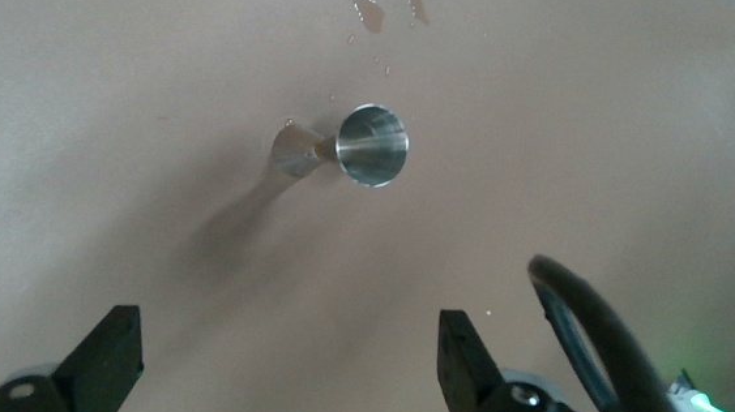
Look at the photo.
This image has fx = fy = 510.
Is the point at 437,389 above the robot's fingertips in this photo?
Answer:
No
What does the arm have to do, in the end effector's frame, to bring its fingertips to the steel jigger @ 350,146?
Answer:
2.8 centimetres to the right, 4.7 centimetres up, 15.1 centimetres forward
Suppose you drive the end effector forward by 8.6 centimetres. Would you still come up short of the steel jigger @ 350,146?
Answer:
Yes
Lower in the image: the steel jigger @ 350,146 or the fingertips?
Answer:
The fingertips
